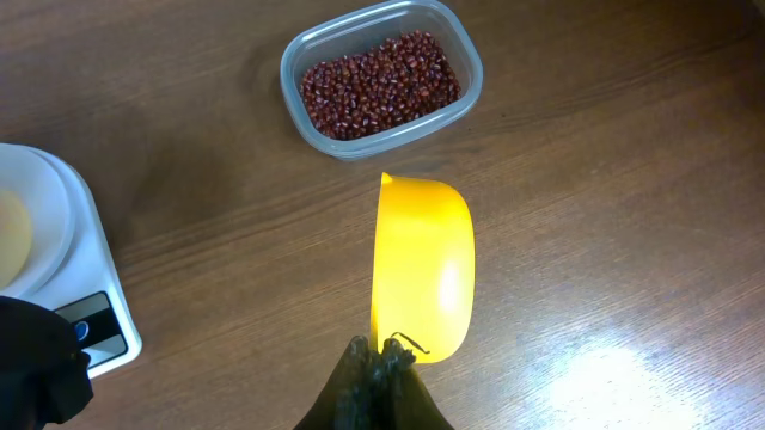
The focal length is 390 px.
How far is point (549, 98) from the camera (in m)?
0.40
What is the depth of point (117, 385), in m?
0.32
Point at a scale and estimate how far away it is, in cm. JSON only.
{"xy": [80, 292], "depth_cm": 31.7}
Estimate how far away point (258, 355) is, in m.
0.33
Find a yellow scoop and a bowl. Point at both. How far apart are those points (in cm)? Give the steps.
Yellow scoop: pixel (423, 280), depth ≈ 9.6 cm
Bowl: pixel (354, 31), depth ≈ 33.7 cm
Offset in the image plane ≈ 17.9 cm
Depth offset = 33.7 - 9.6 = 24.1 cm
Distance = √(offset in the image plane² + depth offset²) = √(17.9² + 24.1²) = 30.0 cm
